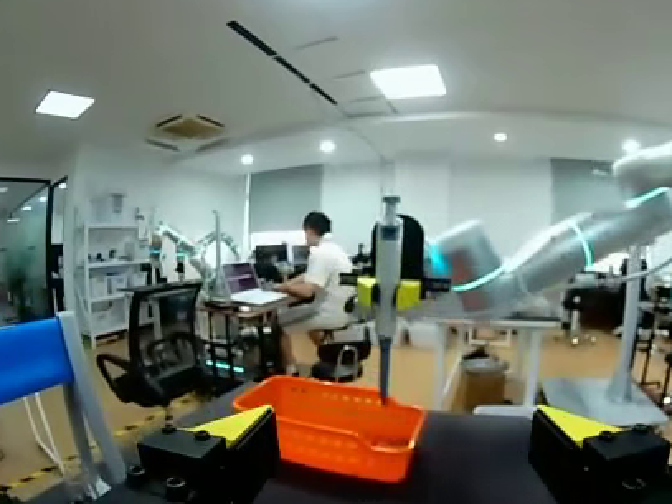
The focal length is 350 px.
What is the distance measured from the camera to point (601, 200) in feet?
13.615

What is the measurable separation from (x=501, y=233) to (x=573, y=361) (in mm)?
2452

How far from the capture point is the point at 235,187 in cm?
652.6

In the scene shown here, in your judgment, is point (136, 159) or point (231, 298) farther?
point (136, 159)

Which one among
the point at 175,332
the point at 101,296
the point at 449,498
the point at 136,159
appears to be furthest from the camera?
the point at 136,159

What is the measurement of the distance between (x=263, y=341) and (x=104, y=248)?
9.814ft

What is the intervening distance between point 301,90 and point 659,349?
467.6 centimetres

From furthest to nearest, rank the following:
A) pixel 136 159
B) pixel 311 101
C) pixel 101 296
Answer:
pixel 136 159 → pixel 101 296 → pixel 311 101

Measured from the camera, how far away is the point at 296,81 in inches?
118.01

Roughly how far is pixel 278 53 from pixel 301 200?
3689 millimetres

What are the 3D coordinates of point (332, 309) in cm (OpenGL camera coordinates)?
(-2.8, -42.5, -257.1)

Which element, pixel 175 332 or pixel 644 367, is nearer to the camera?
pixel 175 332

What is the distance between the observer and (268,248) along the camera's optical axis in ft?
20.454

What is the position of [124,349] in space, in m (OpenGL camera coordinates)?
(-2.530, -1.040, -3.458)

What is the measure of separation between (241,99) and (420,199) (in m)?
2.935

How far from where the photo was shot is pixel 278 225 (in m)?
6.270

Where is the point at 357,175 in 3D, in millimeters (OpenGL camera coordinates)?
(329, 1250, -5683)

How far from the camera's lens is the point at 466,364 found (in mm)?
2109

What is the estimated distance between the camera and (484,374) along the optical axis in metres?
1.963

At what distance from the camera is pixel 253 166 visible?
19.678ft

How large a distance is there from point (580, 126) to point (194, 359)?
4.177 meters

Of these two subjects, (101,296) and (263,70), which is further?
(101,296)

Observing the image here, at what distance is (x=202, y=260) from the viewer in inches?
110.10
